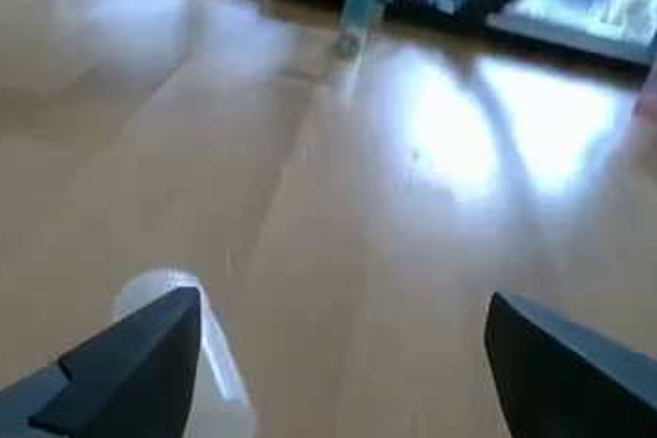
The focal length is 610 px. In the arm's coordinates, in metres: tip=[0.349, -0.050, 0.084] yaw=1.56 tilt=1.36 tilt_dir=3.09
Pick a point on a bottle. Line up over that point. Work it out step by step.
Bottle: pixel (221, 422)
Spot straight below the gripper: below the image
Error right in the image ~ -0.015 m
Error up in the image ~ 0.037 m
Image right, in the arm's axes = (cos(yaw), sin(yaw)) = (cos(1.56), sin(1.56)) = (0.011, 1.000)
Image up, in the arm's axes = (-sin(yaw), cos(yaw)) = (-1.000, 0.011)
Move = error right * image right + error up * image up = -0.015 * (0.011, 1.000) + 0.037 * (-1.000, 0.011) = (-0.037, -0.015) m
Target = tip + move = (0.349, -0.050) + (-0.037, -0.015) = (0.312, -0.065) m
Distance to move = sqrt((-0.037)**2 + (-0.015)**2) = 0.040 m
Lined up to begin with (within 0.02 m)? 0.040 >= 0.02, so no
